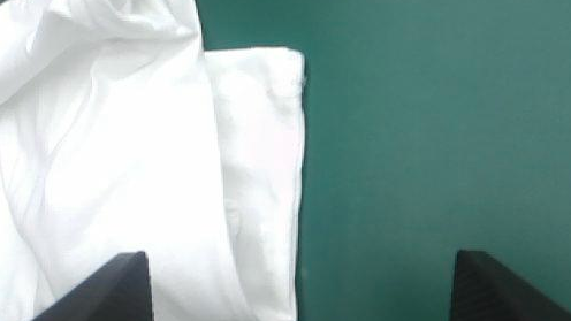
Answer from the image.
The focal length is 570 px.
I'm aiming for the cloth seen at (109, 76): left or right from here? Left
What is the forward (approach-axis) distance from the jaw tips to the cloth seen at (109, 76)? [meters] 0.203 meters
